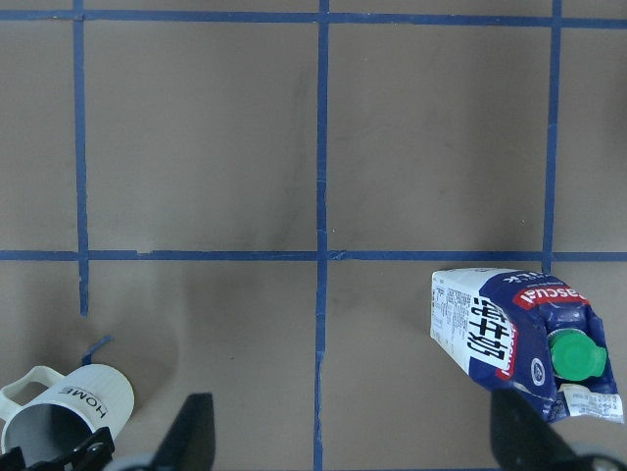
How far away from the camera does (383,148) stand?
18.18 inches

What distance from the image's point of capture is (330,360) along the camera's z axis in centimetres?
47.9

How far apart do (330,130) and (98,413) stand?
13.50 inches

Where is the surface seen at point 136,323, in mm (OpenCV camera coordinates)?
(-190, 94, 470)

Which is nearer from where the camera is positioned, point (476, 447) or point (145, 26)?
point (145, 26)

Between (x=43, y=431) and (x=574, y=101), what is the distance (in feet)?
2.03

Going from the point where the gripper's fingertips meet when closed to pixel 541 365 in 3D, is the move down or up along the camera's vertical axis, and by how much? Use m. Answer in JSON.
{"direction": "down", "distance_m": 0.027}

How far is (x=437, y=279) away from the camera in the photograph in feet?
1.51

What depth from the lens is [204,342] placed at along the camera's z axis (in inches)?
18.65

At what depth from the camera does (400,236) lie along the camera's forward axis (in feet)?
1.54

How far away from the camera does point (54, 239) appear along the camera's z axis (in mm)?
460

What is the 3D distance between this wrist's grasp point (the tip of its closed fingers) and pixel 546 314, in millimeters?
200

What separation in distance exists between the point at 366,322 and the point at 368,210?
0.12 meters

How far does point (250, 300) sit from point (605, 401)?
1.038 feet

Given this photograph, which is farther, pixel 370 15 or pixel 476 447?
pixel 476 447

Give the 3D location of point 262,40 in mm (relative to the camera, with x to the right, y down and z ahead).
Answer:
(-57, -190, 449)

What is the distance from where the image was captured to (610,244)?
0.48m

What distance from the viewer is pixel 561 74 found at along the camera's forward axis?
1.510ft

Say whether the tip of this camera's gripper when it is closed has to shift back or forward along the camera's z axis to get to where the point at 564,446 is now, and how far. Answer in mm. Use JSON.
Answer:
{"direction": "back", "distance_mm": 48}

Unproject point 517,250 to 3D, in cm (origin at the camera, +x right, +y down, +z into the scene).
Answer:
(20.8, 1.9, 47.5)

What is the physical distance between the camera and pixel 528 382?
30.8cm

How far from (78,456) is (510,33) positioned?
533mm

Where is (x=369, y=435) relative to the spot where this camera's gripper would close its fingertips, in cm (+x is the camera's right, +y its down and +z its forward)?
(4.3, 15.8, 32.7)

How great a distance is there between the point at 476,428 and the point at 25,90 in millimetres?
582
